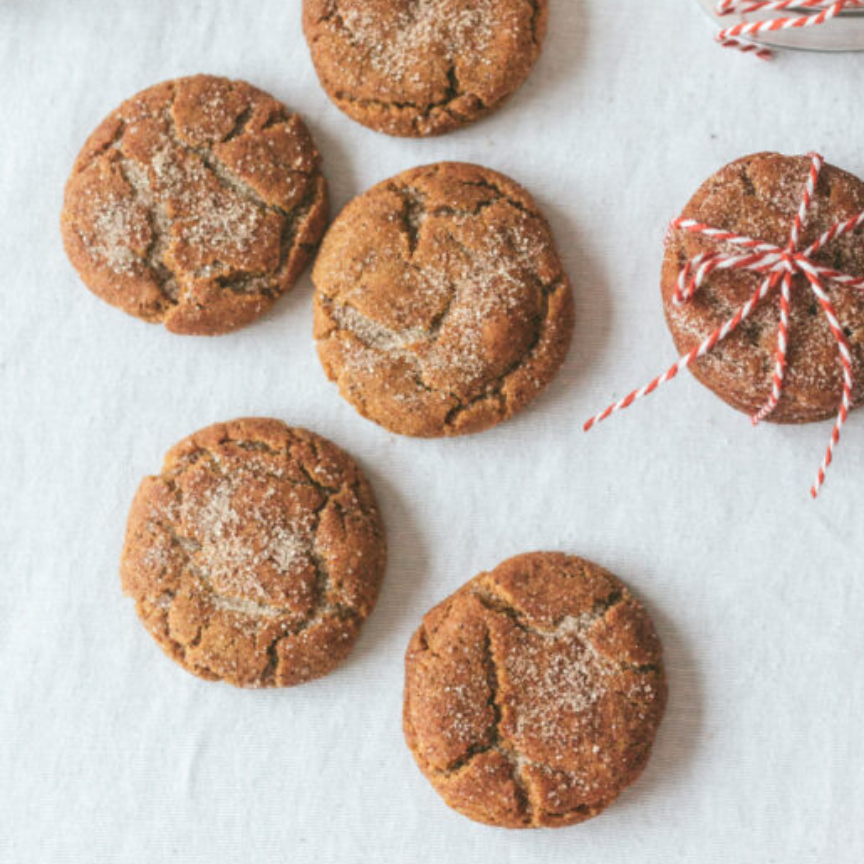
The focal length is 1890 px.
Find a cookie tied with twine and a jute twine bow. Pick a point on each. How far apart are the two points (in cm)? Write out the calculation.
Cookie tied with twine: pixel (787, 292), depth ≈ 48.4 cm
Jute twine bow: pixel (782, 281), depth ≈ 48.6 cm
Gap in the image plane ≈ 0.3 cm
Depth gap = 48.6 - 48.4 = 0.2 cm
Total distance = √(gap in the image plane² + depth gap²) = √(0.3² + 0.2²) = 0.4 cm
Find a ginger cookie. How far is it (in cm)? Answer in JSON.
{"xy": [442, 301], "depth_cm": 50.4}
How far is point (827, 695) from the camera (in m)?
0.508
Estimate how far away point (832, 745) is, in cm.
50.7
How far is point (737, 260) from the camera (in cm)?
48.4
